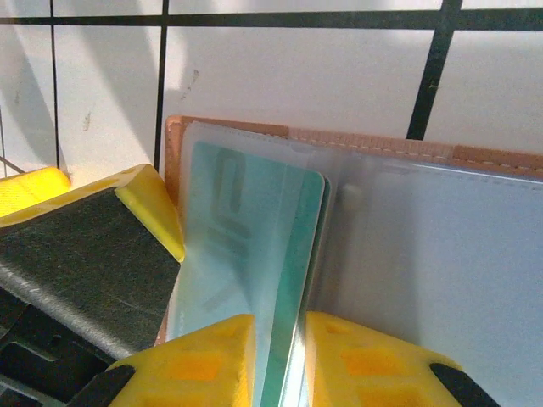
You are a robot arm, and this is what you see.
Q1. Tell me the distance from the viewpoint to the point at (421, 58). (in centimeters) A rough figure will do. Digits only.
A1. 8

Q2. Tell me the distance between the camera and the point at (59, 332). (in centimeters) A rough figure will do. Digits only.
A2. 9

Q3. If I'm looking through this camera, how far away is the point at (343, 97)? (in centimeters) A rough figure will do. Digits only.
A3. 9

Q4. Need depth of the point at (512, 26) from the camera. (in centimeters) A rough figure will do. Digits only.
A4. 7

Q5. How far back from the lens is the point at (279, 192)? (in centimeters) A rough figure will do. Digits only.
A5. 10

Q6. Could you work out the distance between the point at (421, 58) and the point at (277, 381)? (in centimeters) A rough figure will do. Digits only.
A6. 10

